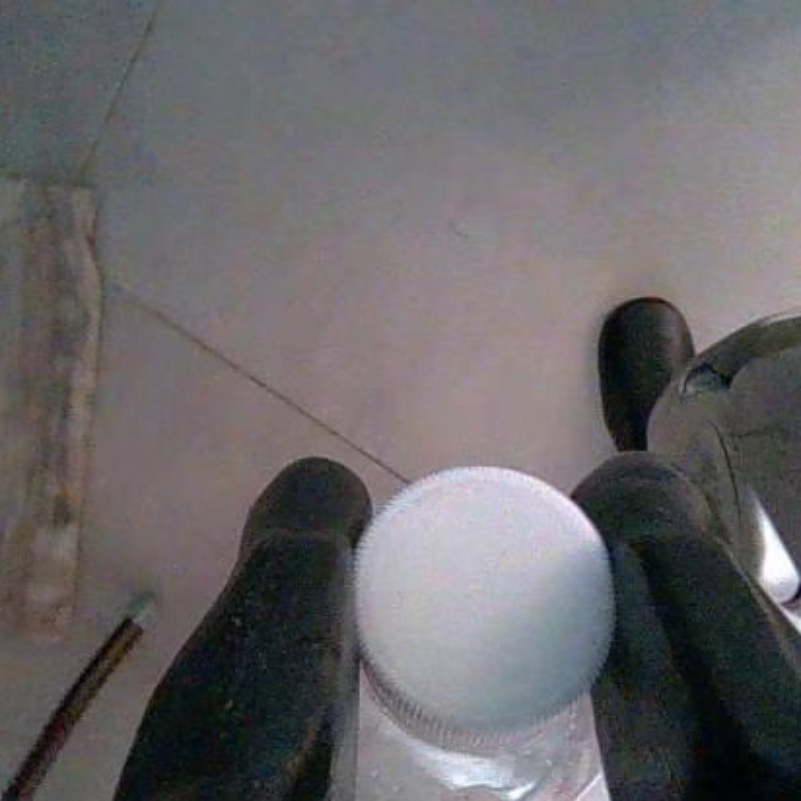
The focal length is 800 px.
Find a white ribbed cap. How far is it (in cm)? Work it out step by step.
Location: (481, 578)
Edge pixels: (476, 467), (492, 737)
Size in the image = sqrt((492 - 476)^2 + (737 - 467)^2) = 270 px
Physical size ≈ 2.7 cm
Distance = focal length * physical size / size in the image = 800 * 2.7 / 270 = 8.0 cm
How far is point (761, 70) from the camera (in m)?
0.546
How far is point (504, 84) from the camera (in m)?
0.574
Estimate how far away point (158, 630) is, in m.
0.730
